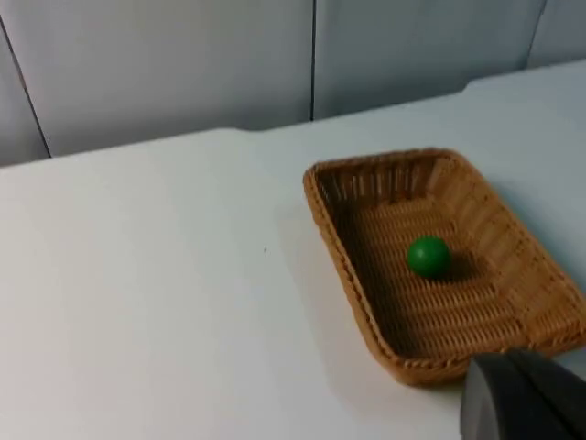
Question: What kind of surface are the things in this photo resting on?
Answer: They are resting on a plain white tabletop.

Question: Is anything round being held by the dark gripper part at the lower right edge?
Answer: No, nothing round is seen in its grip.

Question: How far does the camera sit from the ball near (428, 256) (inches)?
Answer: 22.0 in

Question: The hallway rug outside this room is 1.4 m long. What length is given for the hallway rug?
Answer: 1.4 m

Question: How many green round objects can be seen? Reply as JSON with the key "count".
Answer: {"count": 1}

